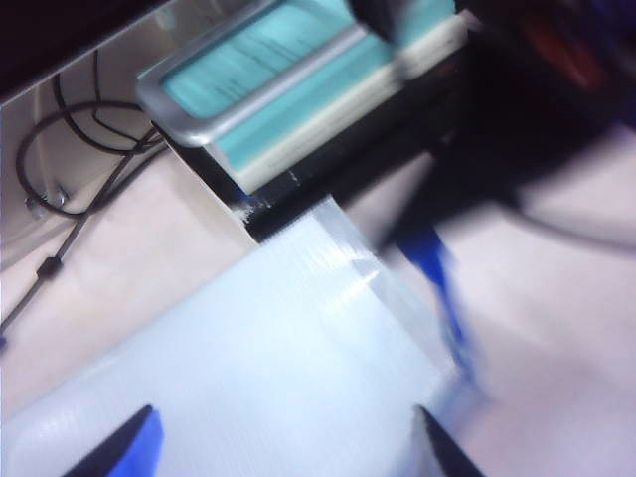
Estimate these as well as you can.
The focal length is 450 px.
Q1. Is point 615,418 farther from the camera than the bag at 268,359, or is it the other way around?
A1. the bag at 268,359

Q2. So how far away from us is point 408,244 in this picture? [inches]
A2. 6.5 in

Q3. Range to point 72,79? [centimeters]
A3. 42.6 cm

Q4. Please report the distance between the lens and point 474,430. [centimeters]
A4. 26.4 cm

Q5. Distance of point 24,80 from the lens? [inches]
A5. 11.5 in

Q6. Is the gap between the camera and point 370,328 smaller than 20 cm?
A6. no

